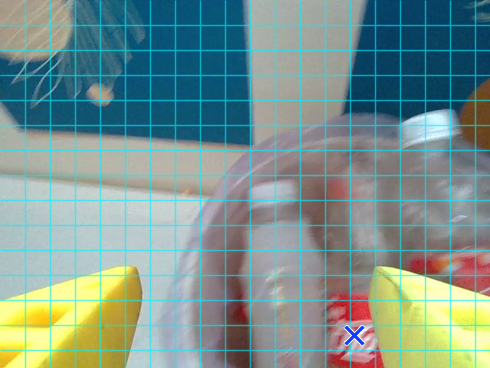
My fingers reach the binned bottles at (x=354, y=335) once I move 63mm to the right, 116mm down and 68mm forward.
